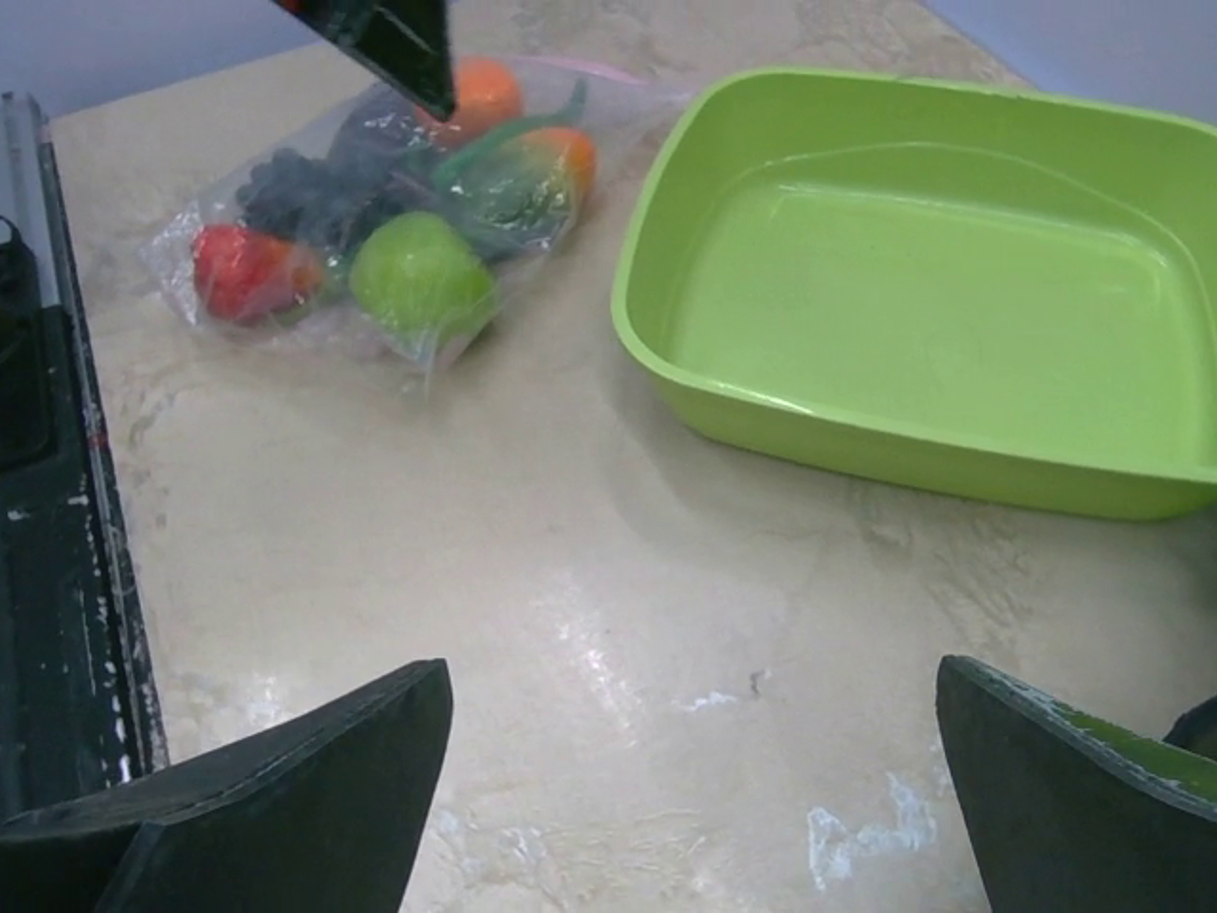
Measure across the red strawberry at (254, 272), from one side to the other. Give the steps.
Real span ≈ 5.8 cm
Opposite edges: (239, 323), (267, 234)
Apparent span = √((267 − 239)² + (323 − 234)²) = 93 px
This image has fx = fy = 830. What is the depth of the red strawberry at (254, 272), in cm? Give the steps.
Distance from the camera = focal length × real span / apparent span = 830 × 5.8 / 93 = 51.8 cm
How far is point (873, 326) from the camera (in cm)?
51.5
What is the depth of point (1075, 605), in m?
0.41
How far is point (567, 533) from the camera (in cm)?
44.1
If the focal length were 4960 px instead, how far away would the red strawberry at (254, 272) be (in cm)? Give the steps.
Distance from the camera = focal length × real span / apparent span = 4960 × 5.8 / 93 = 309.3 cm
